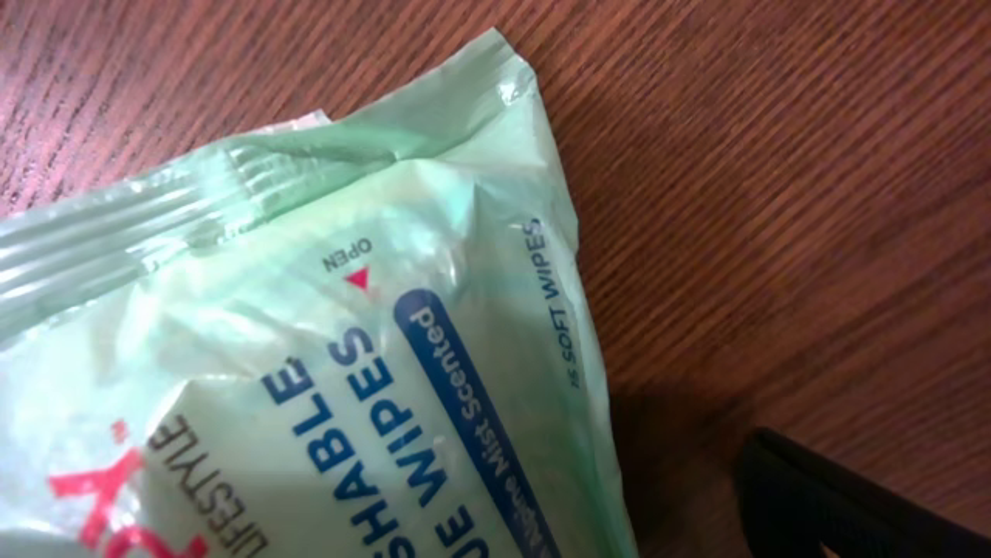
From the fingertips, the distance to the packet seen at 304,374 comes to 6 centimetres.
